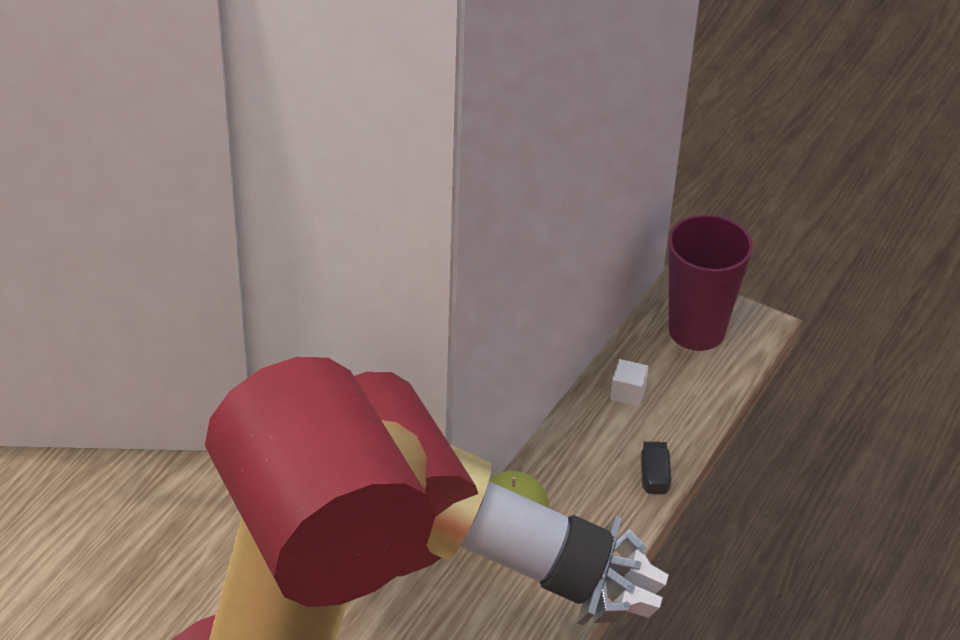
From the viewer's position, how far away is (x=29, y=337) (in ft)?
5.32

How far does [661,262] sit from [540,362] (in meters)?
0.25

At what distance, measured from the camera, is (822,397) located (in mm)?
3066

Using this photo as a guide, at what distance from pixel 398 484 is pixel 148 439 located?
0.61 meters

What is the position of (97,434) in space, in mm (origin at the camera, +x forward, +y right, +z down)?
(1706, -336, 100)

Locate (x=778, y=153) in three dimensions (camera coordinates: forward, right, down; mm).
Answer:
(3490, 536, -299)

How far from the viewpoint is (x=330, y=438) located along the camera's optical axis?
3.818 feet

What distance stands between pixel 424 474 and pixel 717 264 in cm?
53.1

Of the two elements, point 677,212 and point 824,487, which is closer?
point 824,487

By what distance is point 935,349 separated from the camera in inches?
124.01

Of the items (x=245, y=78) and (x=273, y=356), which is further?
(x=273, y=356)

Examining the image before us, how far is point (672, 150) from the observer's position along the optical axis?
1.78 meters

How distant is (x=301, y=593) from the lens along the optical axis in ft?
3.87

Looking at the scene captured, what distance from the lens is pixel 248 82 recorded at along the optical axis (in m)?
1.43

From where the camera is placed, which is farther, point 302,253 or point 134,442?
point 134,442

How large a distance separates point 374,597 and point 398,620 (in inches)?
1.22

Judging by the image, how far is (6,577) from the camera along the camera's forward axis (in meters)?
1.62
